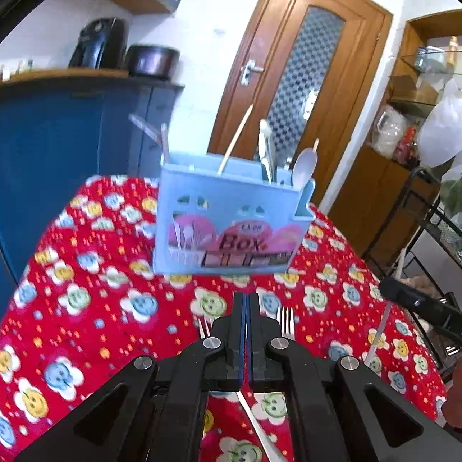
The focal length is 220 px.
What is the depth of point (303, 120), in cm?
123.0
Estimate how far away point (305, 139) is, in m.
1.30
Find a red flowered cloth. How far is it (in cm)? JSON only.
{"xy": [89, 305], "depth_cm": 17.6}
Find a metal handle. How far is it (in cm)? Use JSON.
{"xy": [251, 66], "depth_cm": 101.4}
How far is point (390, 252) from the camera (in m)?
0.79
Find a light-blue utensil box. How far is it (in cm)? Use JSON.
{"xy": [231, 222], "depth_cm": 22.7}
